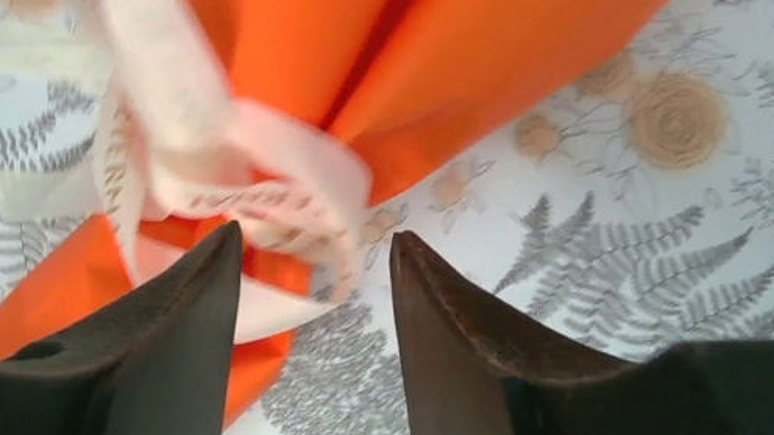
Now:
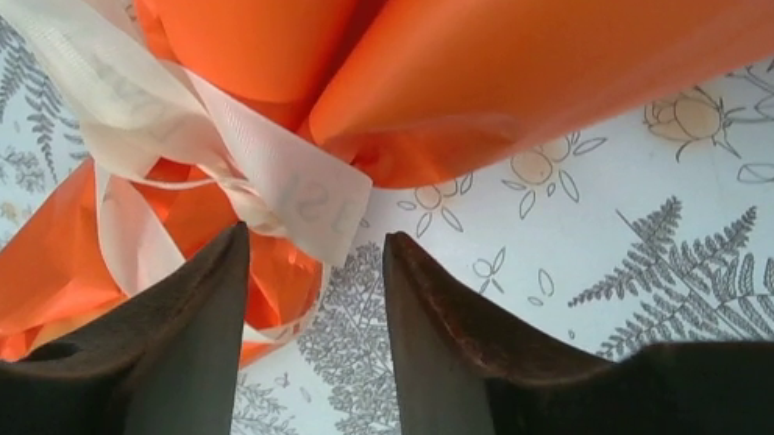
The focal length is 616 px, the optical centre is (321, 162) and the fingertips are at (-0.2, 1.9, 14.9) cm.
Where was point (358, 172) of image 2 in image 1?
[367, 174]
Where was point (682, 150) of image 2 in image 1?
[541, 161]
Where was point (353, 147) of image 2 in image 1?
[366, 152]
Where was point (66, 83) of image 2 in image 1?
[149, 104]
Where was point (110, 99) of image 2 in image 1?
[179, 121]
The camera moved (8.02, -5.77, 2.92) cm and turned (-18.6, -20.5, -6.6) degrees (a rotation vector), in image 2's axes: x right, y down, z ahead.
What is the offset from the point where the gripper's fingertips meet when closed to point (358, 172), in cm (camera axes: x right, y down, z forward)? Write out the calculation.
Same point in image 1: (367, 174)
Lens distortion: small
Corrected for the turn = (367, 174) rotated by (18.6, 20.5, 6.6) degrees = (626, -23)
Parallax in x = 626 − 358 = 268 px
Pixels from centre = 626 − 321 = 305 px
Depth = (focal length × move right − pixels from centre × move ahead) / parallax = (616 × 8.02 − 305 × 2.92) / 268 = (4940.32 − 890.6) / 268 = 4049.72 / 268 = 15.1 cm
Right of the camera = (x − centre x) × depth / focal length = (358 − 321) × 15.1 / 616 = 0.9 cm
Down from the camera = (y − centre y) × depth / focal length = (172 − 162) × 15.1 / 616 = 0.2 cm
From the fingertips = (right, down, depth) − fingertips = (0.9, 0.2, 15.1) − (-0.2, 1.9, 14.9) = (1.1, -1.7, 0.2) cm
Would the fingertips close on that exact spot? maybe
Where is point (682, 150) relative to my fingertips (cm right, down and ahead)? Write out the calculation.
Same point in image 1: (541, 161)
Lens distortion: small
Corrected for the turn = (541, 161) rotated by (18.6, 20.5, 6.6) degrees = (877, -25)
Parallax in x = 877 − 682 = 195 px
Pixels from centre = 877 − 321 = 556 px
Depth = (focal length × move right − pixels from centre × move ahead) / parallax = (616 × 8.02 − 556 × 2.92) / 195 = (4940.32 − 1623.52) / 195 = 3316.8 / 195 = 17.0 cm
Right of the camera = (x − centre x) × depth / focal length = (682 − 321) × 17.0 / 616 = 10.0 cm
Down from the camera = (y − centre y) × depth / focal length = (150 − 162) × 17.0 / 616 = -0.3 cm
From the fingertips = (right, down, depth) − fingertips = (10.0, -0.3, 17.0) − (-0.2, 1.9, 14.9) = (10.2, -2.2, 2.1) cm
Would the fingertips close on that exact spot? no
